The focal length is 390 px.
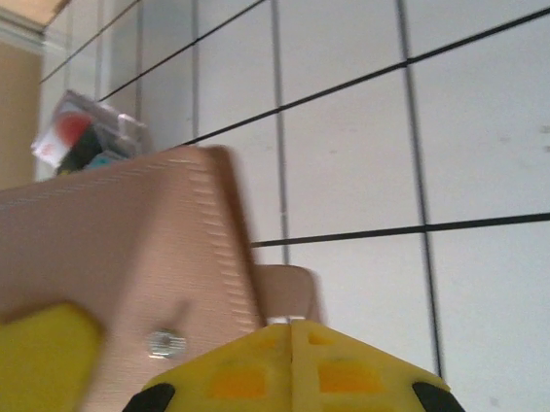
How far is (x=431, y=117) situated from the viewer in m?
0.215

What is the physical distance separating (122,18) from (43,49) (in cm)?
27.1

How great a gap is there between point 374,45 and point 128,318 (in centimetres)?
21.8

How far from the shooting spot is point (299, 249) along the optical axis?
0.267m

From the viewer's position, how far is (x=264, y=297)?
0.112m

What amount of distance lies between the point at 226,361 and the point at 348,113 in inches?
8.22

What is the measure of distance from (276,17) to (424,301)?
23.6 cm

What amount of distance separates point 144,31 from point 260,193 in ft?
0.893

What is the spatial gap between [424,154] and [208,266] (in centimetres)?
16.1

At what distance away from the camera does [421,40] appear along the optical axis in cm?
22.3

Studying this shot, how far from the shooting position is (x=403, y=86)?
22.8 centimetres

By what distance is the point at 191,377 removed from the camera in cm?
6.6

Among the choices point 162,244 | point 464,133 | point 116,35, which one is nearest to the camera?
point 162,244

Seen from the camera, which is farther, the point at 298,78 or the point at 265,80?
the point at 265,80

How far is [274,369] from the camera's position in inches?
2.70

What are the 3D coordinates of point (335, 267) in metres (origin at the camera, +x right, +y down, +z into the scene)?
(0.039, 0.040, 0.247)

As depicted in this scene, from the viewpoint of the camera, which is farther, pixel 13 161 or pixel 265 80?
pixel 13 161

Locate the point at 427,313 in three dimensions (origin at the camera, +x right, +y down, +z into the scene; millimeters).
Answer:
(83, 58, 207)

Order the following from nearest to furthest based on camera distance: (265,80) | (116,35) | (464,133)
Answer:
(464,133)
(265,80)
(116,35)

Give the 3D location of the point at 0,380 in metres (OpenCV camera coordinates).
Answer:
(-0.066, 0.042, 0.094)

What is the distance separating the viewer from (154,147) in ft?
1.304

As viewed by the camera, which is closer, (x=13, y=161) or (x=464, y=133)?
(x=464, y=133)

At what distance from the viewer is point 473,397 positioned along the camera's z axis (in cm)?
18.8
